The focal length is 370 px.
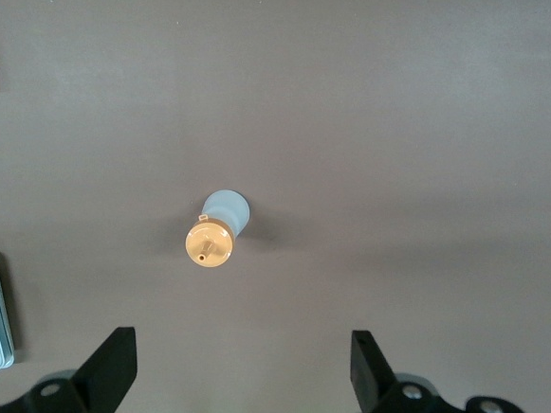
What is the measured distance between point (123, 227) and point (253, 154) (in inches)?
9.17

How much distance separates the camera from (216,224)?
16.02 inches

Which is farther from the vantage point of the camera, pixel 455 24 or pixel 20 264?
pixel 20 264

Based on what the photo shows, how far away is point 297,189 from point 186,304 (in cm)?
26.0

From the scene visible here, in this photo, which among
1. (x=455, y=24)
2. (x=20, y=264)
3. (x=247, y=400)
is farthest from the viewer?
(x=247, y=400)

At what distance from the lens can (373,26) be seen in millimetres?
501

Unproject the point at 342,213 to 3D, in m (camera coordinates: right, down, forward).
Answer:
(0.102, 0.011, 0.561)

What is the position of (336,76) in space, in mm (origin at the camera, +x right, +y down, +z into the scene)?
(85, -184, 516)

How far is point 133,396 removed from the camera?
2.089 feet

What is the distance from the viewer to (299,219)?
56.3 cm

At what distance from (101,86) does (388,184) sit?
0.443 m

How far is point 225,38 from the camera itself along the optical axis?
505mm

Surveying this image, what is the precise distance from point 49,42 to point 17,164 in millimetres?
187

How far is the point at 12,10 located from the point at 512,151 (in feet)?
2.424

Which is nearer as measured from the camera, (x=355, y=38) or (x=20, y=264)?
(x=355, y=38)

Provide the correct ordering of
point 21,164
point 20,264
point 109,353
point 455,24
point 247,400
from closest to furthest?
point 109,353, point 455,24, point 21,164, point 20,264, point 247,400

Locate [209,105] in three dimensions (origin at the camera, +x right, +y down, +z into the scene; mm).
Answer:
(-96, -145, 525)

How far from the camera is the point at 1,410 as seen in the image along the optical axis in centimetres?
10.4

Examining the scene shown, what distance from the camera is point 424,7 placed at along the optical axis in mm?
496

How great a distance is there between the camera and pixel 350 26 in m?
0.501

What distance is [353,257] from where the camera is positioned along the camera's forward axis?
0.577 meters

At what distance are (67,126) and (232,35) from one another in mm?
276

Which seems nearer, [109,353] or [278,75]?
[109,353]
